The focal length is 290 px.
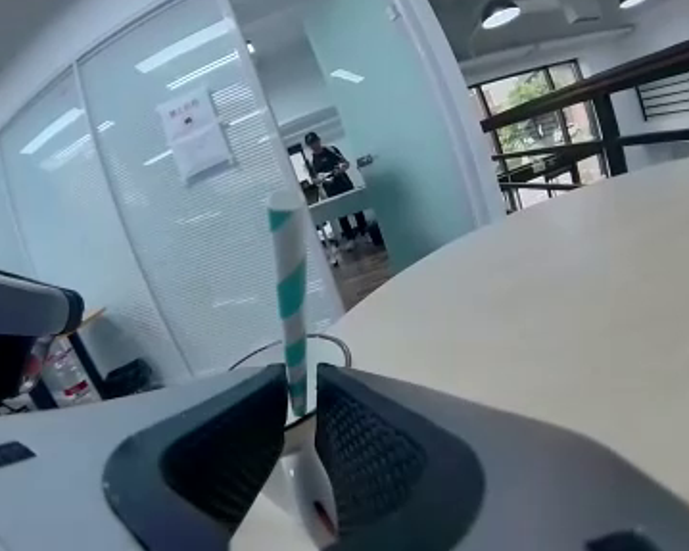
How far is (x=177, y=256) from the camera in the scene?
5.118ft

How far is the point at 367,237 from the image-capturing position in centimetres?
374.2

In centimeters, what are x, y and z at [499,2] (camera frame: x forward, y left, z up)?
(228.5, -193.9, 298.3)

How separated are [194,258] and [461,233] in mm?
1590

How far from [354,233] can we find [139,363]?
285.1cm

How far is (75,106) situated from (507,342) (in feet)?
7.736

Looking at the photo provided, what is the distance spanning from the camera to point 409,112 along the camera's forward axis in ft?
4.997

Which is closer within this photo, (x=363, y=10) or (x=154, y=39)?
(x=154, y=39)

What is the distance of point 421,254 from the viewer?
211.0 centimetres

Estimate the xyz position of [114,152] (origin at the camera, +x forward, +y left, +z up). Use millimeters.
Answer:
(1316, 1390, 701)

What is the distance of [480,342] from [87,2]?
265.9cm

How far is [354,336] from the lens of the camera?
13.98 inches

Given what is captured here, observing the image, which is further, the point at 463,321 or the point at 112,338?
the point at 112,338

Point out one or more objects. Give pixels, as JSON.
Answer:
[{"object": "straw", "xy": [290, 277]}]

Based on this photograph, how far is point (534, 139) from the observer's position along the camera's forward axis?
560.2 centimetres

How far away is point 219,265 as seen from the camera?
159.5 cm

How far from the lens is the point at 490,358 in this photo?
246 millimetres

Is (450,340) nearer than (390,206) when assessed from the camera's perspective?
Yes
